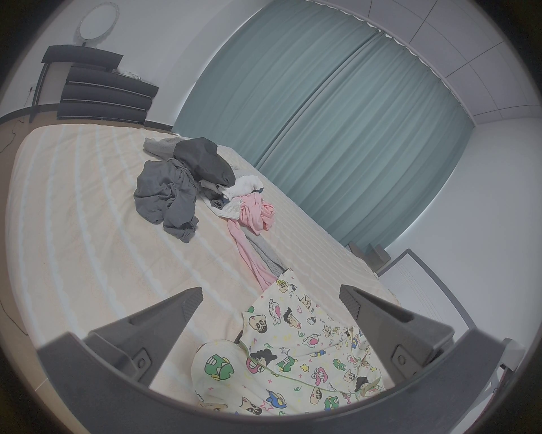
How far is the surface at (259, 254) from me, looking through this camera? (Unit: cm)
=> 45.4 cm.
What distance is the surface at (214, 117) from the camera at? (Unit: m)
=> 1.545 m.
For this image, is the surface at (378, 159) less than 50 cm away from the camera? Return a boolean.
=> False
